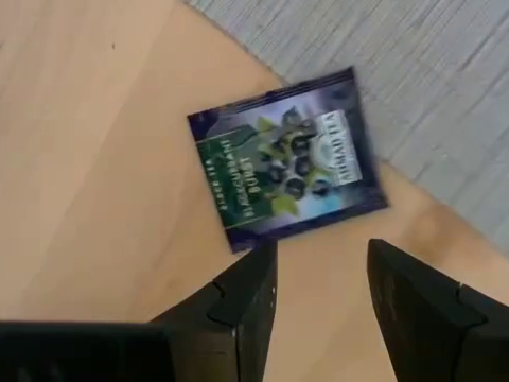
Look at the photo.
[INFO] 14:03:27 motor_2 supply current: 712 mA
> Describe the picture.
A dark purple sachet with dark berries and green leaves printed on it lies on a light wooden surface beside a grey area, with black gripper fingers in front.
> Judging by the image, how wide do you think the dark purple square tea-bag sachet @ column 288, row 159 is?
Just about 3.0 inches.
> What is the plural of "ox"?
Oxen
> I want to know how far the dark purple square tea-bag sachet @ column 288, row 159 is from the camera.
6.2 inches from the camera.
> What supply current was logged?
712 mA
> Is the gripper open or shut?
The gripper is open.
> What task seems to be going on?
The gripper seems to be about to pick up the sachet.
